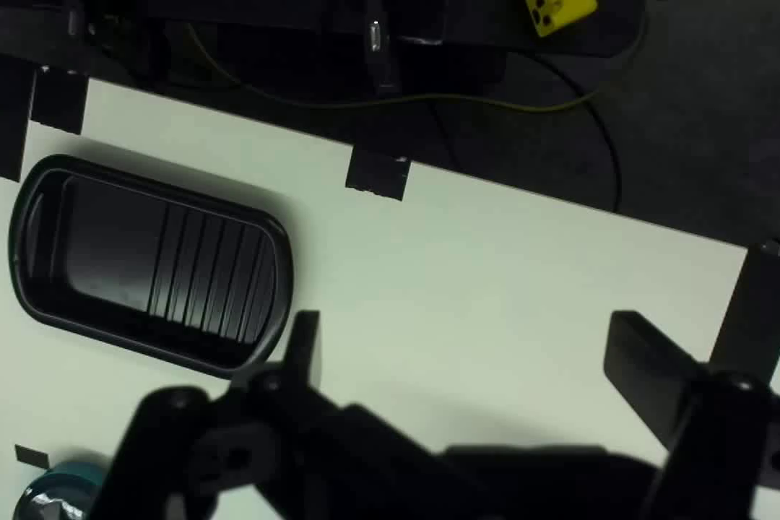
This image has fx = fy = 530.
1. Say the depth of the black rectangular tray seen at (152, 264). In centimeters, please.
~48.2 cm.
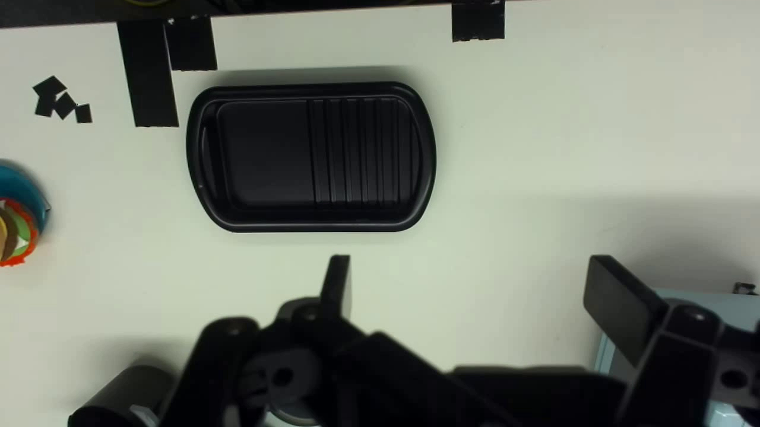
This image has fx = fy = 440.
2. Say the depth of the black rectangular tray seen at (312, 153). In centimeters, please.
~47.0 cm.
